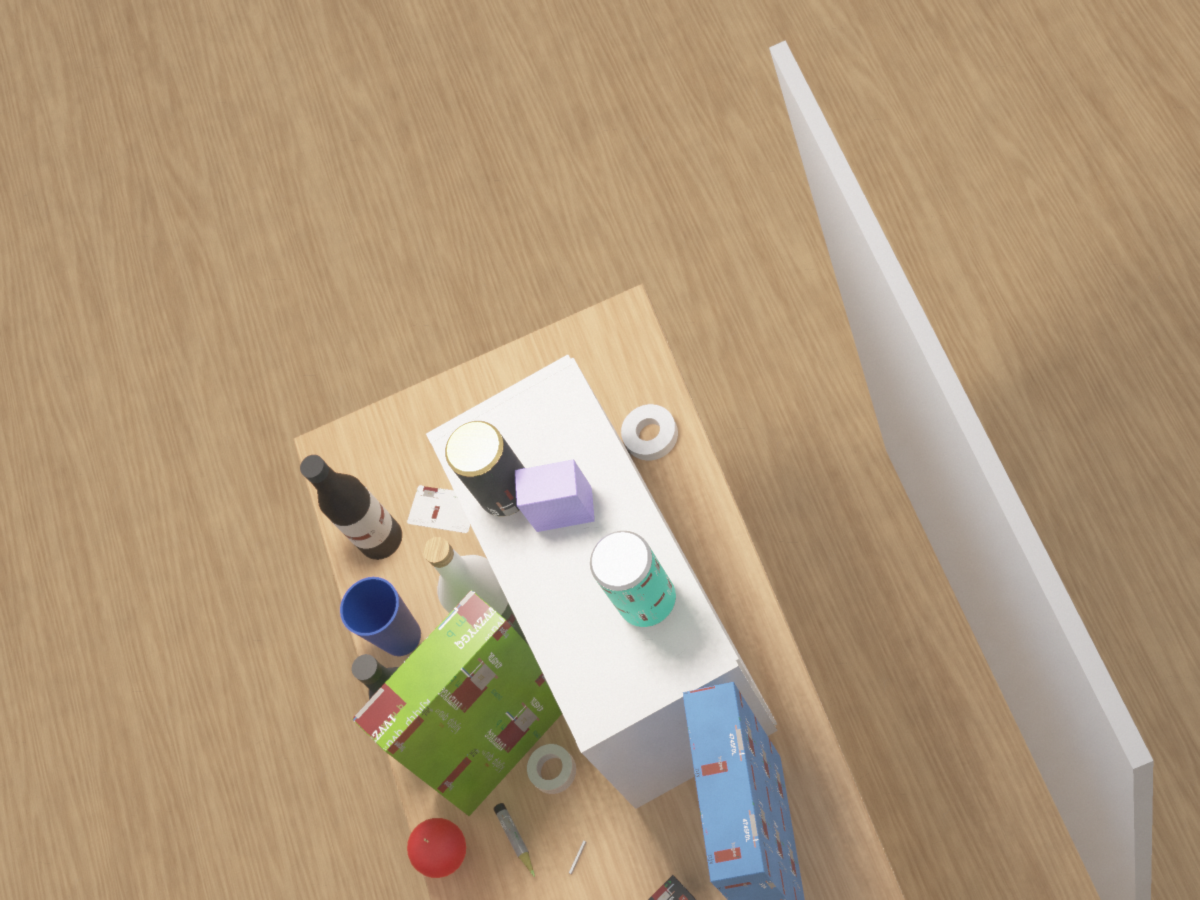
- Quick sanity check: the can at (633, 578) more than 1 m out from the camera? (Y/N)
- Y
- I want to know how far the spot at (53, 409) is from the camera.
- 3.68 m
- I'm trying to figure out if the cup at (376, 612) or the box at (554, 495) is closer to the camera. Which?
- the box
